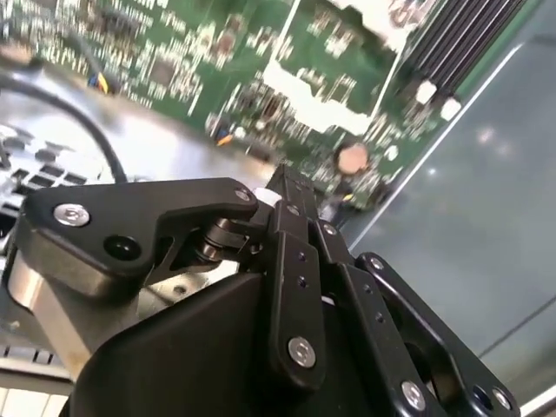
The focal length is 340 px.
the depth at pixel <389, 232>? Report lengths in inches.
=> Approximately 9.0 inches.
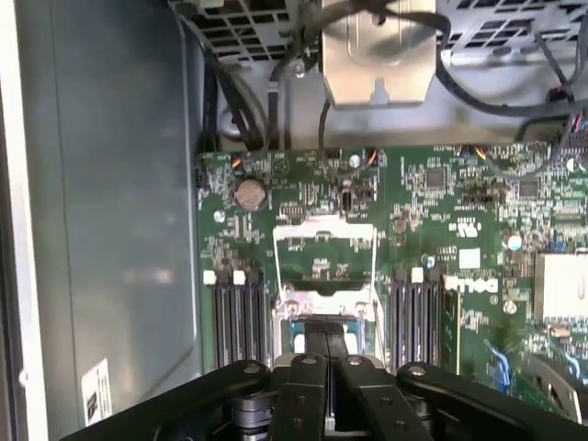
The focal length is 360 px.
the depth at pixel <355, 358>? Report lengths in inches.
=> Approximately 4.8 inches.
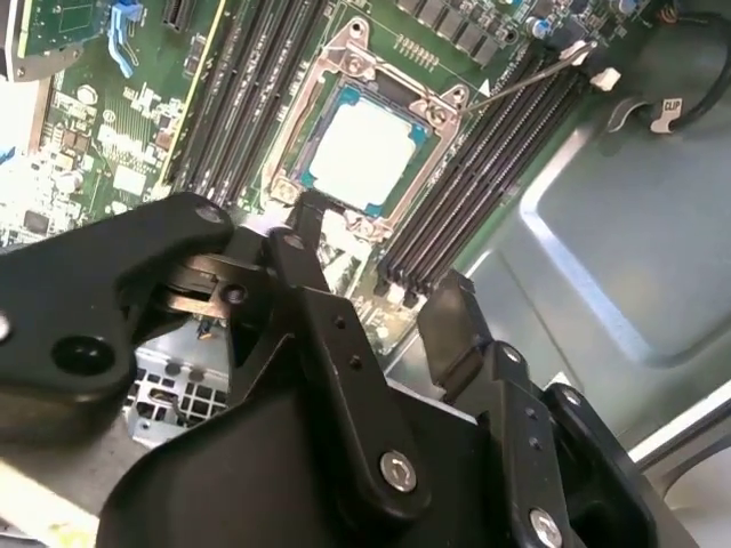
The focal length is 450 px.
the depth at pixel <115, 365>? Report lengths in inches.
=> Approximately 2.4 inches.
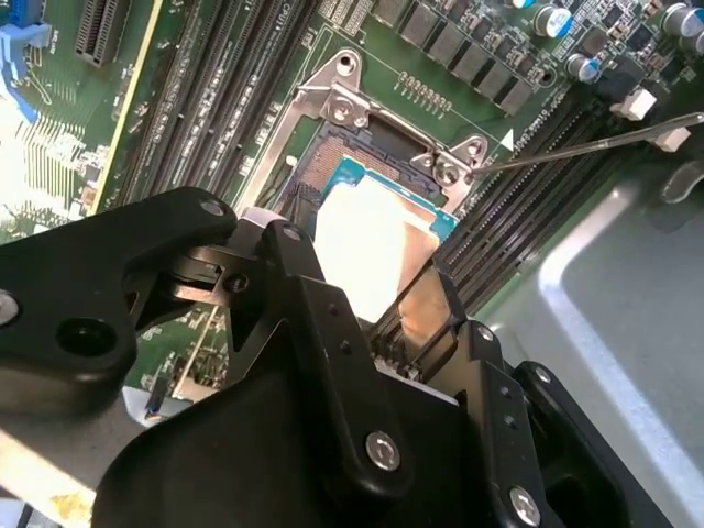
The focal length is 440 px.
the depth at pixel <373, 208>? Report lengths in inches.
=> Approximately 5.4 inches.
